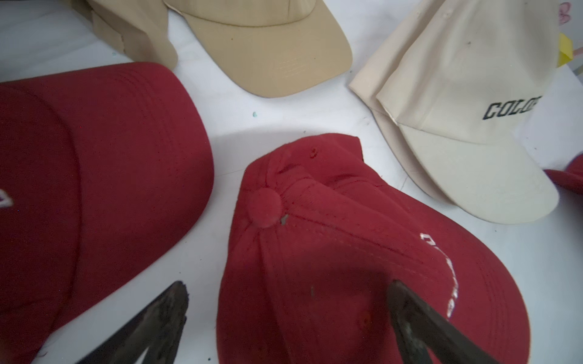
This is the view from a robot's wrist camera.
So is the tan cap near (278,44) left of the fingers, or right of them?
left

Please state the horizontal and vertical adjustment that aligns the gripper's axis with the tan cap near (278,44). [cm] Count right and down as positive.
-1.1, -10.7

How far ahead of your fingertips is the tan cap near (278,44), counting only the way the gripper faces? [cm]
18.3

